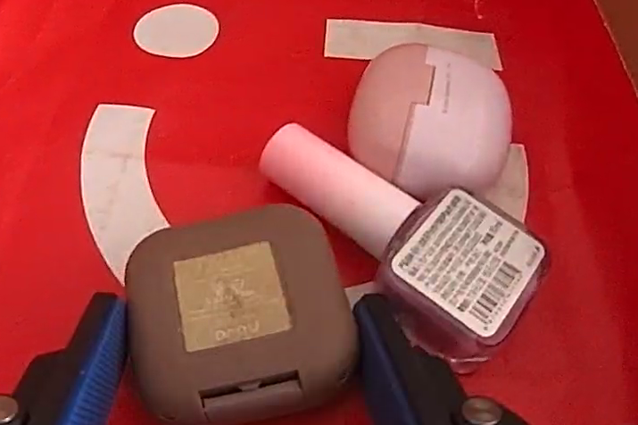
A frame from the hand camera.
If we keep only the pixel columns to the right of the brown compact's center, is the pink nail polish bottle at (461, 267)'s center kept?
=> yes
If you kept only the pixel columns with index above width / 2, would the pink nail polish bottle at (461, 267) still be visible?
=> yes
